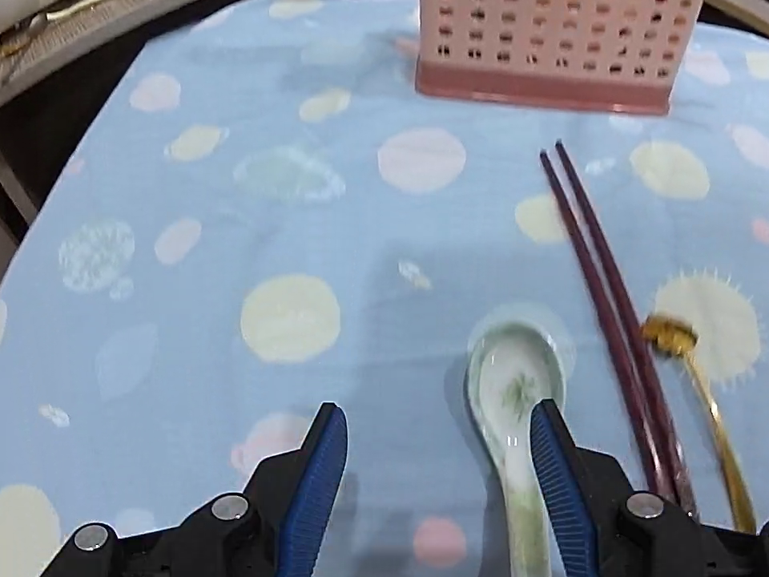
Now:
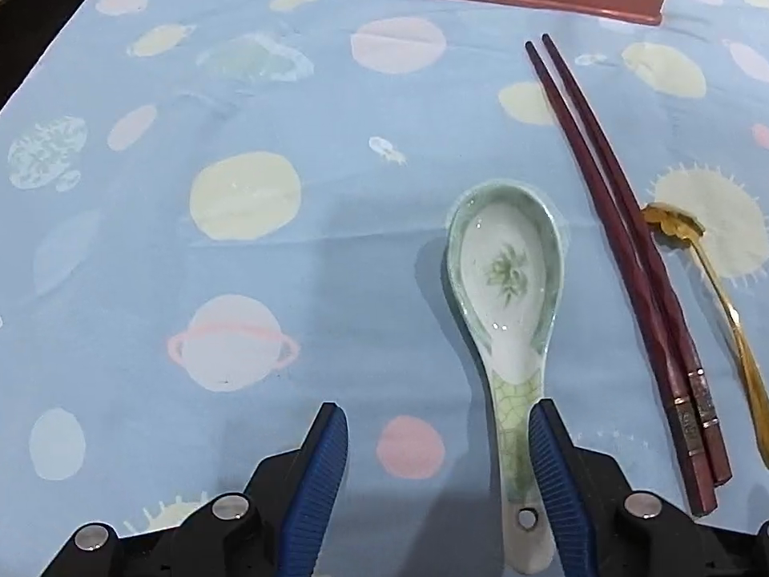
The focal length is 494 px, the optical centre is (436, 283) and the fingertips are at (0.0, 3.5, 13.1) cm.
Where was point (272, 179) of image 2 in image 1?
[314, 304]
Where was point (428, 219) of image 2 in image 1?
[452, 343]
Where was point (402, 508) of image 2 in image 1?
out of view
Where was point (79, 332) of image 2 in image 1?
[146, 437]
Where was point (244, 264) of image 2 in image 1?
[293, 384]
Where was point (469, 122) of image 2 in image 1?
[487, 242]
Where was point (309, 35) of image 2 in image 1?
[339, 149]
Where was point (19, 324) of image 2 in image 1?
[85, 424]
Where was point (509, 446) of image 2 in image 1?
[518, 543]
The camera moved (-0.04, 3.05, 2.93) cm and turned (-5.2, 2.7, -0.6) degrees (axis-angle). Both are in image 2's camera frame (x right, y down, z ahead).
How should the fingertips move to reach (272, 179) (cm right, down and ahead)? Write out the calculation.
In image 1: (314, 304)
Lens distortion: too large to triangulate
Depth by eye ≈ 18.8 cm
Right of the camera ≈ -6.6 cm
Down from the camera ≈ -4.2 cm
Offset = (right, down, depth) - fingertips = (-6.6, -4.2, 18.8) - (0.0, 3.5, 13.1) = (-6.6, -7.7, 5.7) cm
Would closing now pinch that exact spot? no
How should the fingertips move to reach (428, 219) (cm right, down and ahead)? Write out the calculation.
In image 1: (452, 343)
Lens distortion: small
Without the rotation = (452, 343) rotated by (5.2, -2.7, 0.6) degrees = (428, 298)
Parallax in y = 298 - 219 = 79 px
Pixels from centre = 298 - 283 = 15 px
Depth = (focal length * move down - pixels from centre * move ahead) / parallax = (494 * 3.05 - 15 * 2.93) / 79 = (1506.7 - 43.95) / 79 = 1462.75 / 79 = 18.5 cm
Right of the camera = (x - centre x) * depth / focal length = (428 - 436) * 18.5 / 494 = -0.3 cm
Down from the camera = (y - centre y) * depth / focal length = (219 - 283) * 18.5 / 494 = -2.4 cm
Offset = (right, down, depth) - fingertips = (-0.3, -2.4, 18.5) - (0.0, 3.5, 13.1) = (-0.3, -5.9, 5.4) cm
Would closing now pinch that exact spot? no
